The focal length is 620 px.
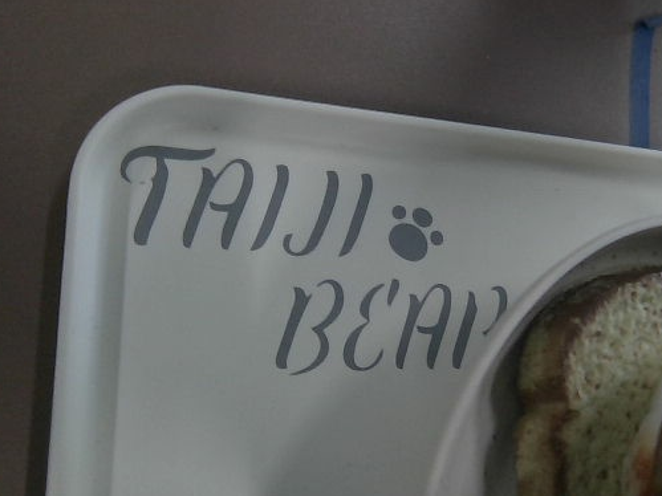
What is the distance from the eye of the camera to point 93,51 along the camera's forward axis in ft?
0.641

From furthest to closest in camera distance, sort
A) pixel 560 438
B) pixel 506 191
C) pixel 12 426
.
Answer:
pixel 506 191 → pixel 12 426 → pixel 560 438

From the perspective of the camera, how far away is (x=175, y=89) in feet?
0.627

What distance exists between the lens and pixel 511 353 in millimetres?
180

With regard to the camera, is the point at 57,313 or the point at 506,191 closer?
the point at 57,313

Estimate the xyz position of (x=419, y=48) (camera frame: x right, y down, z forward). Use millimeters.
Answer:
(33, -73, 226)

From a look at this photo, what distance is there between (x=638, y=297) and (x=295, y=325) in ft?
0.337

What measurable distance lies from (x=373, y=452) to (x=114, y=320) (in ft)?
0.300

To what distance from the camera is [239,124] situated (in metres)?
0.201

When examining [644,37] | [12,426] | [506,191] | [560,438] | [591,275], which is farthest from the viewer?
[644,37]

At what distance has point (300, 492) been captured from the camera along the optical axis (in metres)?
0.193

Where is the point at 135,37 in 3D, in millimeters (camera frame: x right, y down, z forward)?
(-61, -66, 200)

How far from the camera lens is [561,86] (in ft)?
0.792

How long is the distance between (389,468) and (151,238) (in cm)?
10.6

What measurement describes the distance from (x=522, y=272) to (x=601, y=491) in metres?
0.090

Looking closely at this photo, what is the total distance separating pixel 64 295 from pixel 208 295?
0.040 meters

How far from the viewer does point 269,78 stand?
0.688 ft

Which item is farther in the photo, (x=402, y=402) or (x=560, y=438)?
(x=402, y=402)

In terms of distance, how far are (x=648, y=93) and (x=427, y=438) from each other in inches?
6.69

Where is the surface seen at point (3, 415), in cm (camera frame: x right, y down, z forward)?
(-9.1, 4.7, 17.6)

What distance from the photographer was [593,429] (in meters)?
0.155

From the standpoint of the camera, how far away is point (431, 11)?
0.230 m
